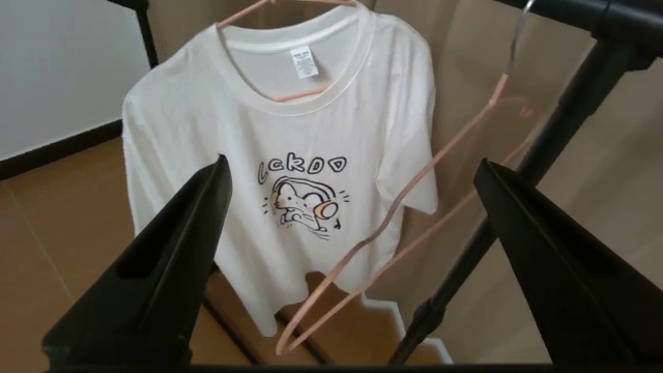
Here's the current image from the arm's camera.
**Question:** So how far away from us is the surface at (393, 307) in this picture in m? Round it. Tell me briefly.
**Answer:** Around 1.3m.

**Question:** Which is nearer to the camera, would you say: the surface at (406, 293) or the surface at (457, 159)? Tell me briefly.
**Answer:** The surface at (457, 159), I think.

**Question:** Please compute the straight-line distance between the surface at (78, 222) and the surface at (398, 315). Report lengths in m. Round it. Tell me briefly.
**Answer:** Somewhere around 1.3m.

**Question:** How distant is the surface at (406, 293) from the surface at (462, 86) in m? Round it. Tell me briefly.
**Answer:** Roughly 0.8m.

